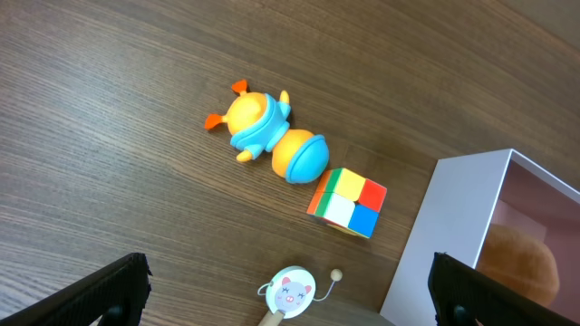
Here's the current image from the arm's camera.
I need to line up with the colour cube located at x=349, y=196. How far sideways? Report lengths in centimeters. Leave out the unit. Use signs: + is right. 5.3
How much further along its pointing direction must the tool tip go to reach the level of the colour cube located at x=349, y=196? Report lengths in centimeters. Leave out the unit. 15.5
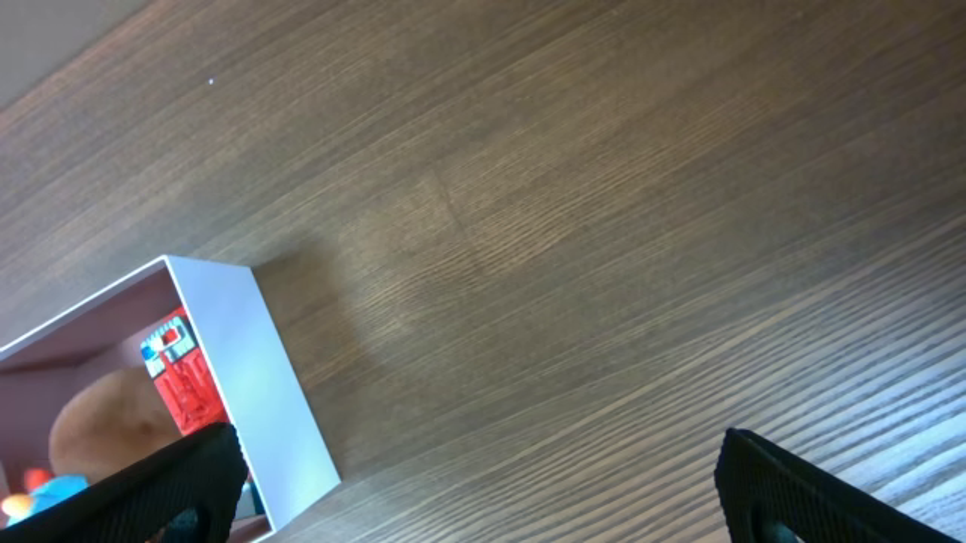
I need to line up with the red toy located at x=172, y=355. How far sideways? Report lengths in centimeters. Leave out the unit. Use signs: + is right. -21.2
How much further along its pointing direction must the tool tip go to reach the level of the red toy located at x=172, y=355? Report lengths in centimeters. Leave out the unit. 20.7
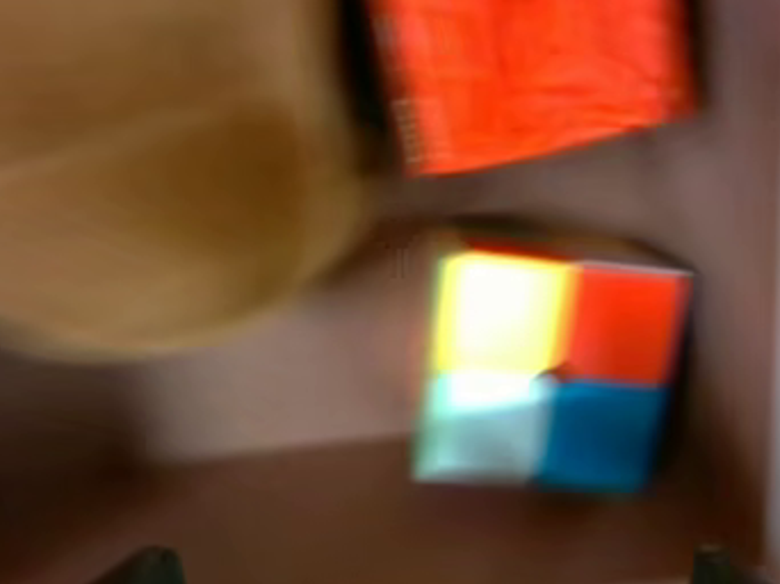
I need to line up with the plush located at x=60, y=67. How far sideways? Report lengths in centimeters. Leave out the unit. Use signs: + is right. -5.2
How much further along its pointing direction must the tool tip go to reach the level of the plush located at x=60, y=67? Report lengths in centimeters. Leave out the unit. 3.6
